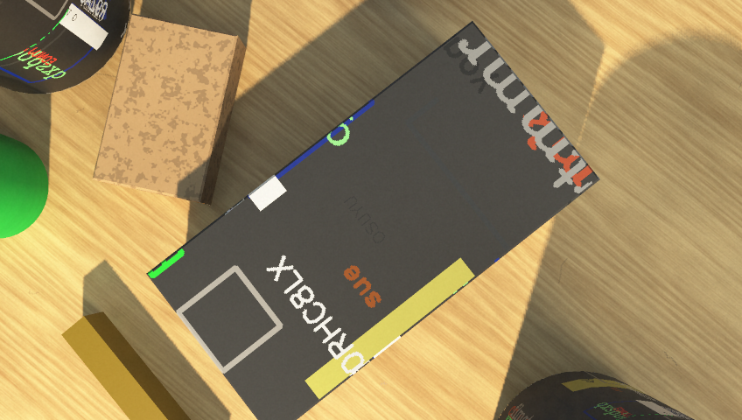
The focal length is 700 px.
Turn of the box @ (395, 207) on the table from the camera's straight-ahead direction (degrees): 53
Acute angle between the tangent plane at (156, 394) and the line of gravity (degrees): 0
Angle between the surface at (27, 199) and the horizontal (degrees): 88
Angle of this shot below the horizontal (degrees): 87
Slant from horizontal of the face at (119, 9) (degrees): 90
